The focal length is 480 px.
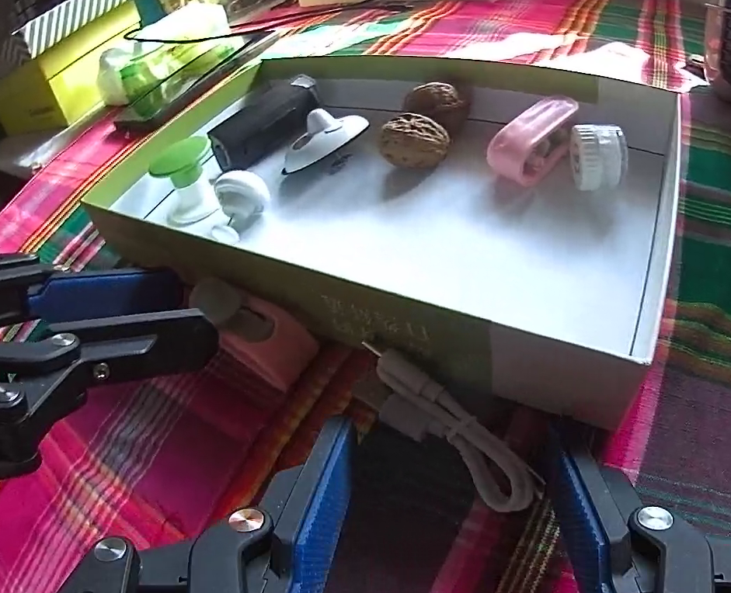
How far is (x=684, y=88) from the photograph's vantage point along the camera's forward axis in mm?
225

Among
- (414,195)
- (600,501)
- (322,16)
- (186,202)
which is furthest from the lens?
(322,16)

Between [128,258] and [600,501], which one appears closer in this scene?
[600,501]

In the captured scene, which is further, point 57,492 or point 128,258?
point 128,258

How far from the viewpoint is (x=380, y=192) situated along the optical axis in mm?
204

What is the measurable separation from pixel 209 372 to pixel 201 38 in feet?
1.218

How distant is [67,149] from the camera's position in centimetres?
38.2

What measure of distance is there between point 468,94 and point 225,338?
6.43 inches

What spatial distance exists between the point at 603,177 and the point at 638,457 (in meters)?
0.106

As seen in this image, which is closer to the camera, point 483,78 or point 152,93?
point 483,78

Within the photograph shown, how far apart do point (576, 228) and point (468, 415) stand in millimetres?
88

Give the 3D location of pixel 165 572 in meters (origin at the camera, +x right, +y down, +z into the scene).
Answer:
(-0.038, 0.048, 0.069)

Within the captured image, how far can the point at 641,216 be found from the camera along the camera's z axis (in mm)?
160

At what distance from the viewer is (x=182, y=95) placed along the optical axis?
0.342 metres

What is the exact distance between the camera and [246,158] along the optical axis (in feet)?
0.776

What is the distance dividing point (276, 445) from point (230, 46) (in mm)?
430

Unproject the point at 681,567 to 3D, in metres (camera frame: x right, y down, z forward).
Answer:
(0.048, 0.044, 0.055)

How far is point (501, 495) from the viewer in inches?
4.39

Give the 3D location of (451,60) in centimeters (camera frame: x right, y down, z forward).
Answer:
(3.8, -11.5, 21.1)

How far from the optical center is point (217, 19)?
16.27 inches

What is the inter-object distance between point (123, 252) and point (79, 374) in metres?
0.121

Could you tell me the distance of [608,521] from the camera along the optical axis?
69 millimetres

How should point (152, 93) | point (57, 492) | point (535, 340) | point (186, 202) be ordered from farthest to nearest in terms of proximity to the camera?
1. point (152, 93)
2. point (186, 202)
3. point (57, 492)
4. point (535, 340)
